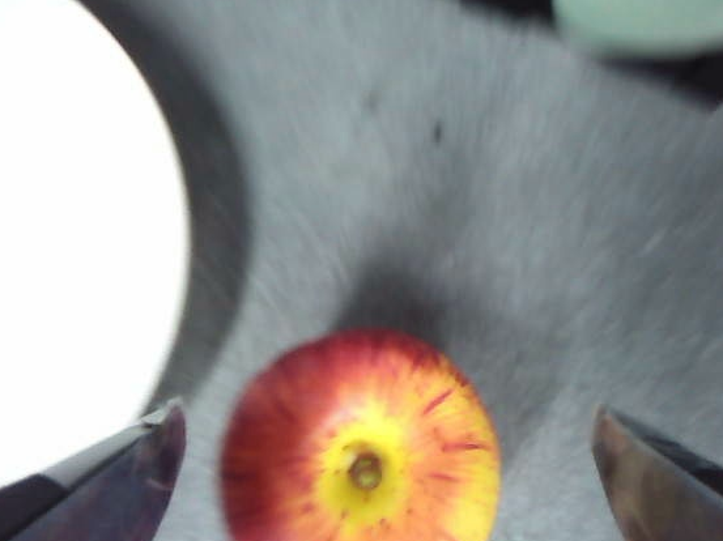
The apple seen at (360, 472) is at a depth of 0.133 m.
In the wrist view, the vertical jog that puts the tool tip in line with the apple seen at (360, 472) is 0.010 m down.
The horizontal offset in the image from the tool tip to the apple seen at (360, 472) is 0.007 m left.
